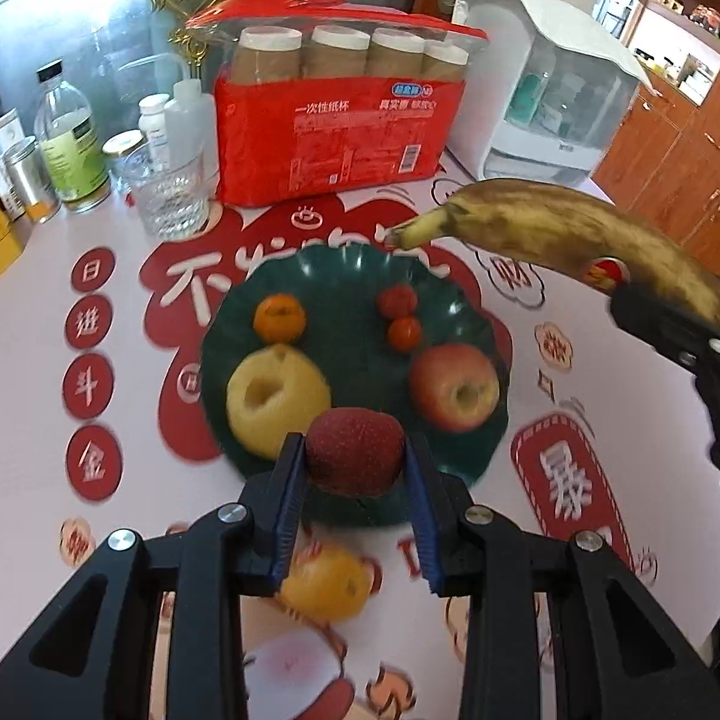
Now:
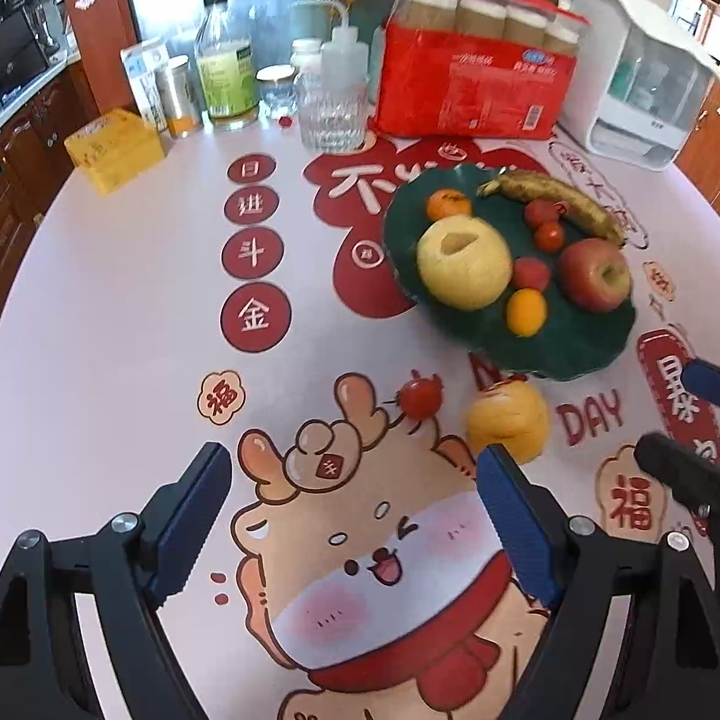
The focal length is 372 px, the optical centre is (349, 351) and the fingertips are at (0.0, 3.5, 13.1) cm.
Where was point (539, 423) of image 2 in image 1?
[350, 594]
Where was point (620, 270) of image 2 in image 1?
[480, 388]
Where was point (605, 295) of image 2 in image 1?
[460, 419]
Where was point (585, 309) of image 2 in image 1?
[437, 431]
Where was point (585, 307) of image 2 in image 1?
[438, 429]
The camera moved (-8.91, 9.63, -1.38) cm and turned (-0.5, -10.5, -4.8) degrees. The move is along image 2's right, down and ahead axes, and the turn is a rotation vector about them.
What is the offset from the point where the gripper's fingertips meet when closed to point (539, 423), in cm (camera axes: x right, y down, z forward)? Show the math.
In image 1: (350, 594)
Lens distortion: too large to triangulate
Estimated depth ~ 19.0 cm
Right of the camera ~ 10.9 cm
Down from the camera ~ 4.1 cm
Offset = (right, down, depth) - fingertips = (10.9, 4.1, 19.0) - (0.0, 3.5, 13.1) = (10.9, 0.6, 5.9) cm
Between the fingers? no
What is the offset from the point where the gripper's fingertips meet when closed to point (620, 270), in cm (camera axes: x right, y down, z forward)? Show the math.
In image 1: (480, 388)
Lens distortion: too large to triangulate
Estimated depth ~ 23.8 cm
Right of the camera ~ 22.0 cm
Down from the camera ~ -6.6 cm
Offset = (right, down, depth) - fingertips = (22.0, -6.6, 23.8) - (0.0, 3.5, 13.1) = (22.0, -10.1, 10.7) cm
Between the fingers? no
